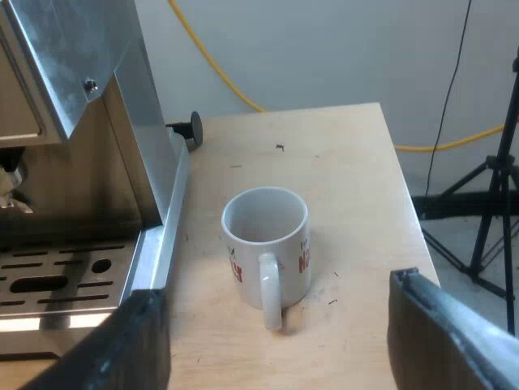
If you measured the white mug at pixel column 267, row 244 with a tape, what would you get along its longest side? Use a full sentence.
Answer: Physically, the white mug at pixel column 267, row 244 is about 13.8 cm in length.
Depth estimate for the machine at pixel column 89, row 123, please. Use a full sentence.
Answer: The camera is separated from the machine at pixel column 89, row 123 by 45.2 cm.
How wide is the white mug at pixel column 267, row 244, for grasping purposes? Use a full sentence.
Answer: The estimated width of the white mug at pixel column 267, row 244 is 7.5 cm.
